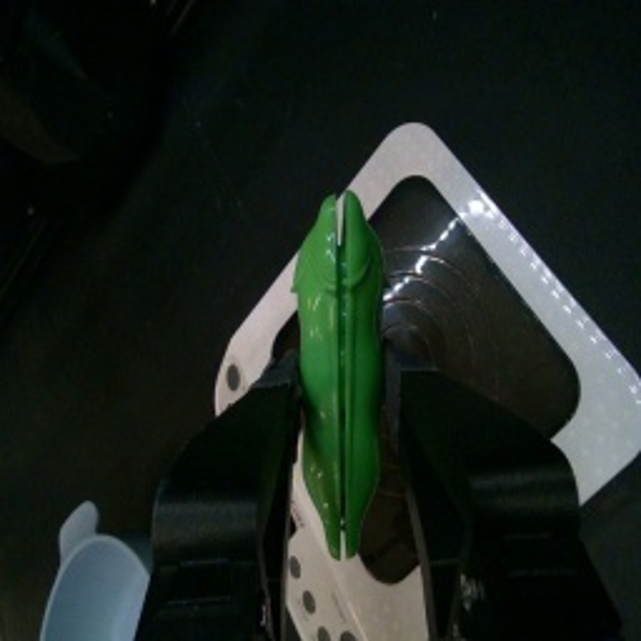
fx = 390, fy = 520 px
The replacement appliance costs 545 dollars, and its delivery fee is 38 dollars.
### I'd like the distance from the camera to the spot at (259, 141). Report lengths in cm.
26.1 centimeters

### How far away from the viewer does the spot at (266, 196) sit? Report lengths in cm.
25.2 centimeters

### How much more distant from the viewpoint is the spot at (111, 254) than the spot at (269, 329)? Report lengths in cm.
9.4 centimeters

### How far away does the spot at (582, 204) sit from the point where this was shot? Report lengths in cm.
17.0 centimeters

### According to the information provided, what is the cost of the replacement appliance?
The replacement appliance costs 545 dollars.

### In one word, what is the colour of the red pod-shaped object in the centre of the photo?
Green.

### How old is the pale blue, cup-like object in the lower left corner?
The age of that object cannot be determined from the photo.

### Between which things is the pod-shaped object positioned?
Between the two black gripper jaws.

